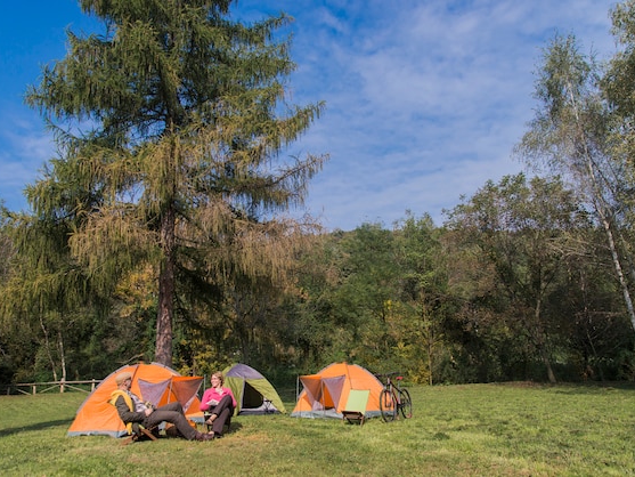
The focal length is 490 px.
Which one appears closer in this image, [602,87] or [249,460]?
[249,460]

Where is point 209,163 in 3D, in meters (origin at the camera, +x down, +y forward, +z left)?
(-1.64, 10.72, 2.37)

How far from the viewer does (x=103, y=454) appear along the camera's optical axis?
6.39m

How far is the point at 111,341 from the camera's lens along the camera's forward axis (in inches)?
1146

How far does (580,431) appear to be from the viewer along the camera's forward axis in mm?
7363

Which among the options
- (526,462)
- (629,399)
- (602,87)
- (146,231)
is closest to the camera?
(526,462)

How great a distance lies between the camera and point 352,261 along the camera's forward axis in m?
38.3

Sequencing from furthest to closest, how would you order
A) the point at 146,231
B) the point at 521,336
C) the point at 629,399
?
1. the point at 521,336
2. the point at 629,399
3. the point at 146,231

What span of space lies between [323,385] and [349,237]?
31.8m

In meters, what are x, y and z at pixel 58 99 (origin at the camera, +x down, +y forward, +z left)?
(-3.14, 11.15, 5.87)

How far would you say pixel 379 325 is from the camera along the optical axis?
2696 cm

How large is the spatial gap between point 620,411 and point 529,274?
13793 mm

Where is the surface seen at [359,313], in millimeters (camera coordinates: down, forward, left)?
(4503, 29360, -2543)

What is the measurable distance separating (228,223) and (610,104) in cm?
1450

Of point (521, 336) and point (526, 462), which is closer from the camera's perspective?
point (526, 462)

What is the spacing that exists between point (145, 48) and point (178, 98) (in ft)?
5.45

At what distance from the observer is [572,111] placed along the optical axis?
17973 millimetres

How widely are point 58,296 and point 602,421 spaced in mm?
10881

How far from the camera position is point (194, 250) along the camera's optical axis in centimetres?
1165

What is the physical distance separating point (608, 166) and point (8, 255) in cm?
2697

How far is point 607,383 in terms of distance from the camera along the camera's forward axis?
804 inches

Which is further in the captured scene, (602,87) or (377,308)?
(377,308)

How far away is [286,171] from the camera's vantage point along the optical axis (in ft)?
38.5
